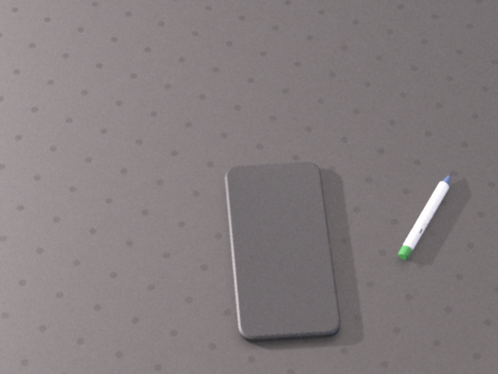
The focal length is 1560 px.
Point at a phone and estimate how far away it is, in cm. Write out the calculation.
Location: (281, 252)
Edge pixels: (232, 256), (330, 247)
Size in the image = √((330 - 232)² + (256 - 247)²) = 98 px
Real size ≈ 7.6 cm
Depth = focal length · real size / size in the image = 1560 · 7.6 / 98 = 121.0 cm
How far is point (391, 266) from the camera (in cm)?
120.0
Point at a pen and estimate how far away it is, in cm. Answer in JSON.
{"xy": [424, 218], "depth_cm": 121.6}
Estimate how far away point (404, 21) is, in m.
1.344
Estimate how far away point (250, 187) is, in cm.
123.1
